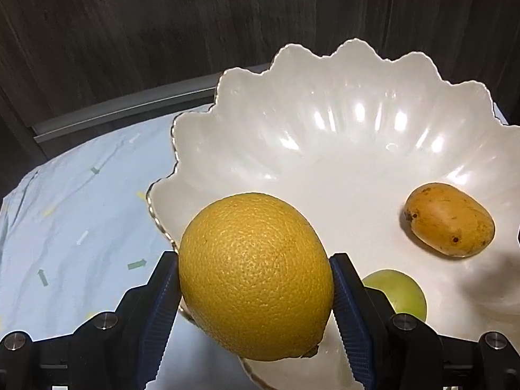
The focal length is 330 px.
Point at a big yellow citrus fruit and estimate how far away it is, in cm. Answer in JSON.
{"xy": [253, 264], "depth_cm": 9.3}
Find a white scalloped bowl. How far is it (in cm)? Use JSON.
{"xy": [339, 135], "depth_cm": 27.9}
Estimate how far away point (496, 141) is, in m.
0.215
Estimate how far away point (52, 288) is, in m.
0.214
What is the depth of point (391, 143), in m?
0.269
